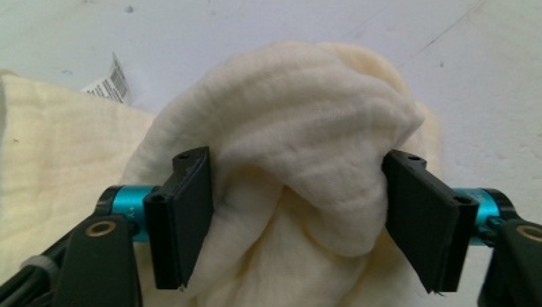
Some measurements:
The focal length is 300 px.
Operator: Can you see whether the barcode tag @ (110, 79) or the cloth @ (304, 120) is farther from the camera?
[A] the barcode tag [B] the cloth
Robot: A
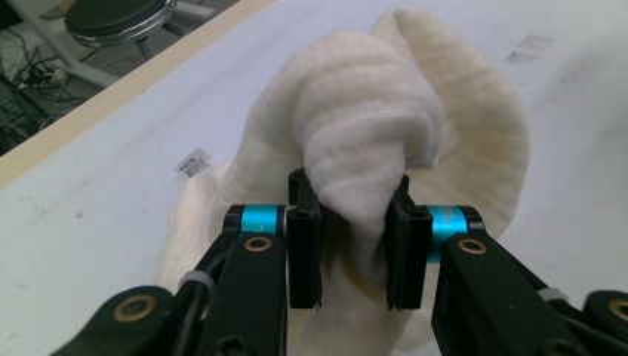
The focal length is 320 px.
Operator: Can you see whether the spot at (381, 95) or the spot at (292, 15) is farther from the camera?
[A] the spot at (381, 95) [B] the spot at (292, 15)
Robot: B
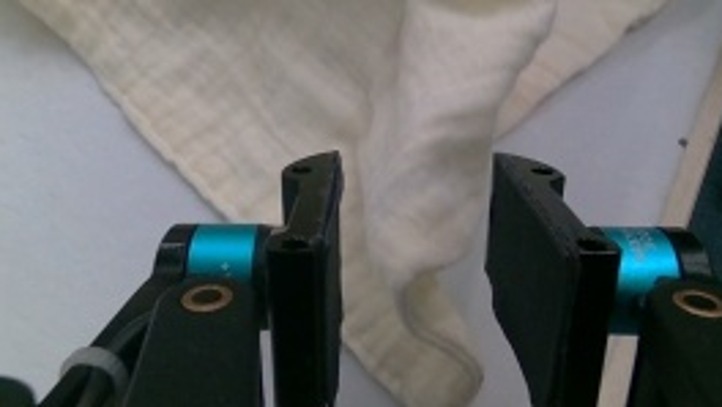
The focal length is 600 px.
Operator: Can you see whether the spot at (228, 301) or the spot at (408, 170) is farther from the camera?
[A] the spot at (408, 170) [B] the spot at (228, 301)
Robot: A
